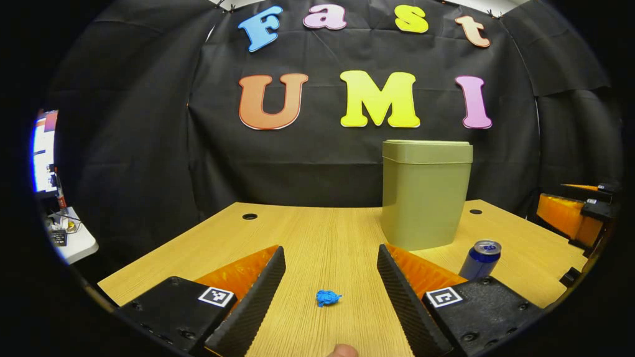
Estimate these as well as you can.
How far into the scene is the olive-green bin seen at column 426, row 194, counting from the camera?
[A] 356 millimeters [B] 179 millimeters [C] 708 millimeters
[A] 356 millimeters
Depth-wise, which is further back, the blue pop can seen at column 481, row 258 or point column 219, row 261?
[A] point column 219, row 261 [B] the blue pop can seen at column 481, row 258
[A] point column 219, row 261
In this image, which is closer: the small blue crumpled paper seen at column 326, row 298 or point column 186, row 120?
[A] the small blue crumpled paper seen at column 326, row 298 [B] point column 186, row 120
[A] the small blue crumpled paper seen at column 326, row 298
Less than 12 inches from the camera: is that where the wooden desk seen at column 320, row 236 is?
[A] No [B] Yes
[A] No
